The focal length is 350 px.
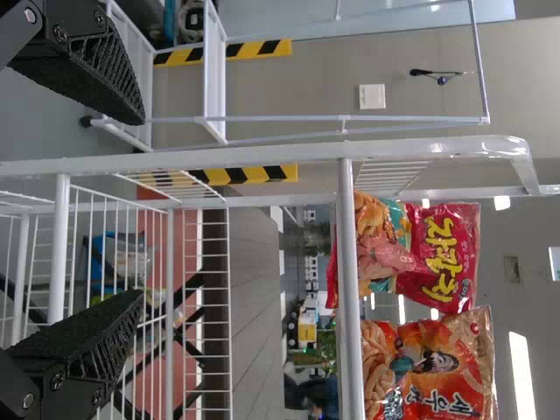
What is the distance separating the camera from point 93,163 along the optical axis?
1.070 feet

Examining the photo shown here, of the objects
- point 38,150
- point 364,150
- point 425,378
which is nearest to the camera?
point 364,150

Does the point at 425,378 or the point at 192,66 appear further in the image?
the point at 192,66

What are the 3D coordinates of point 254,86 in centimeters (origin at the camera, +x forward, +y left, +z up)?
(169.3, 12.4, 59.5)

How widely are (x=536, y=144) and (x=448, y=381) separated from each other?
1414 mm

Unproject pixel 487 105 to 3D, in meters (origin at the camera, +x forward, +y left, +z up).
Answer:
(1.529, -0.936, 0.455)

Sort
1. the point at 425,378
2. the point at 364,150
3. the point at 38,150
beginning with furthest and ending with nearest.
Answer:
the point at 38,150
the point at 425,378
the point at 364,150

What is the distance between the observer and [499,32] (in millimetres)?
1579

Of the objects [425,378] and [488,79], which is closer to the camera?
[425,378]

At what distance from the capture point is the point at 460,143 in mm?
286

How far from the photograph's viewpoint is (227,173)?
1624 millimetres

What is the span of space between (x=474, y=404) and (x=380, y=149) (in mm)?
416

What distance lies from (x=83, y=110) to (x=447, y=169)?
168.8cm

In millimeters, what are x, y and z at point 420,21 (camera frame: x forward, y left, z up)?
(1656, -686, 902)

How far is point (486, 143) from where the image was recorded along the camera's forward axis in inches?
11.24

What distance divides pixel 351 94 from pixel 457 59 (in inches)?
20.12

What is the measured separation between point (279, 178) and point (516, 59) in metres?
1.203

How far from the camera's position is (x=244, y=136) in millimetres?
1656

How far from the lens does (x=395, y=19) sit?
5.489 feet

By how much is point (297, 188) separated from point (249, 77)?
1.980 feet

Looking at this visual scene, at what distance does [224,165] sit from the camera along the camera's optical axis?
31.1cm

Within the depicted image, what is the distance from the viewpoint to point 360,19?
5.557 feet
